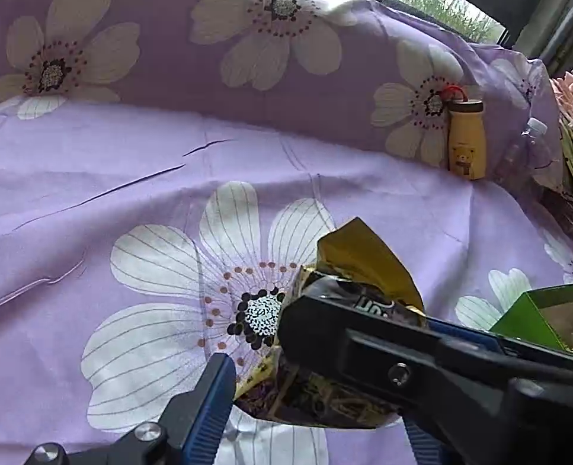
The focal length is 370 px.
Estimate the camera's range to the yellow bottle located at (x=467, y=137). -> 54.5 cm.
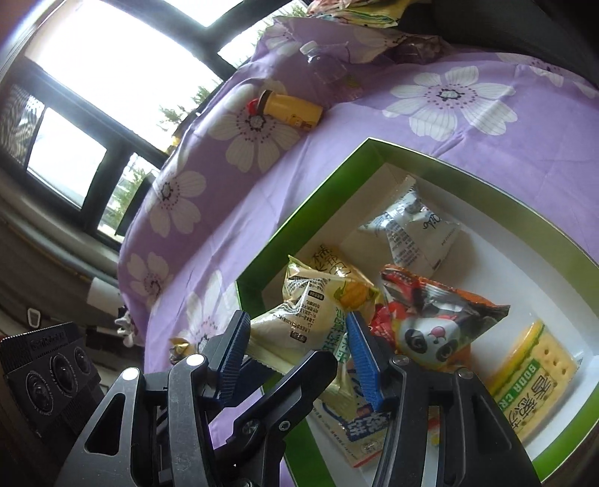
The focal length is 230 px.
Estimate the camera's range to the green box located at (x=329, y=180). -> 20.4 cm.
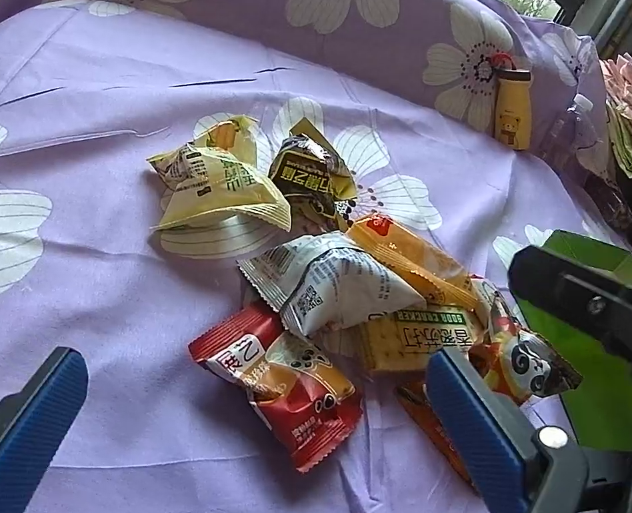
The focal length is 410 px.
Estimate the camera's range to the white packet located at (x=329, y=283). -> 19.2 cm.
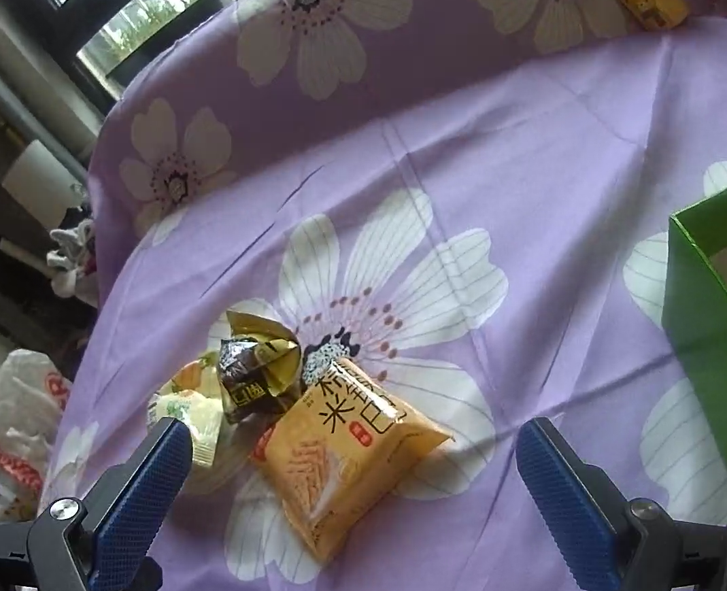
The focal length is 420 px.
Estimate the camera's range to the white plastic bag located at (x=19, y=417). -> 52.3 cm.
